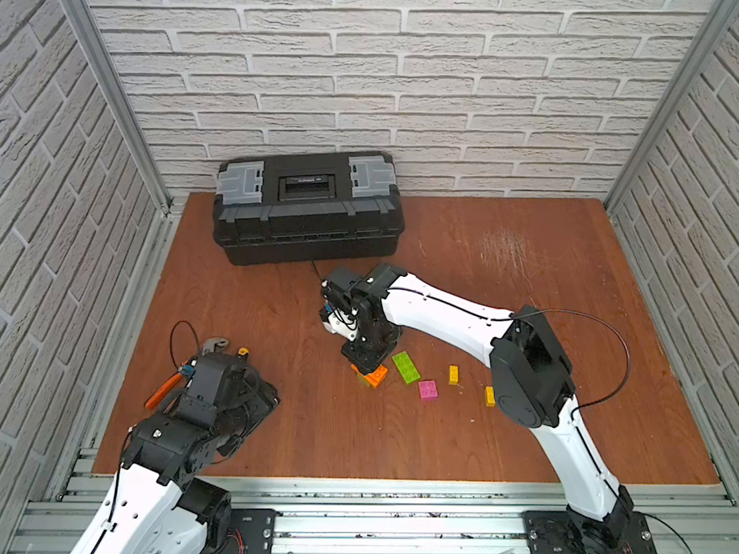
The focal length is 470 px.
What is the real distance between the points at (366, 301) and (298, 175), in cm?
46.5
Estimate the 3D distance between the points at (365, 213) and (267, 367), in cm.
37.1
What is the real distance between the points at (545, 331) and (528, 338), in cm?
3.3
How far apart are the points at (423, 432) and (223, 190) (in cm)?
63.8
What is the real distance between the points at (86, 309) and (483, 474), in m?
0.82
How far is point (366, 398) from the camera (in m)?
0.90
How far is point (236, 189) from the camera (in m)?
1.00
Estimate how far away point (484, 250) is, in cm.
113.6
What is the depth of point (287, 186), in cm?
101.9
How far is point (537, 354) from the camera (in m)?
0.59
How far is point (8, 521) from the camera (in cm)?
73.8
